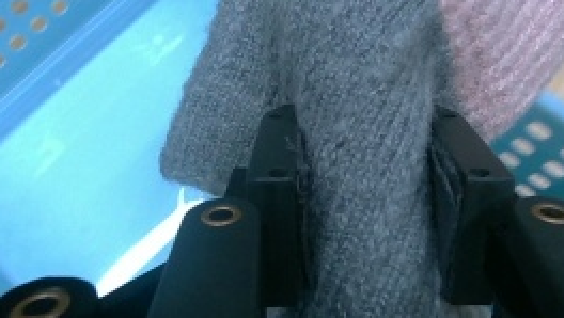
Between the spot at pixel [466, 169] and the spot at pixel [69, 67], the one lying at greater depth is the spot at pixel [69, 67].
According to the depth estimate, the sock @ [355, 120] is 8.4 cm from the camera.
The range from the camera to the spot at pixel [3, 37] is 26.6 cm.
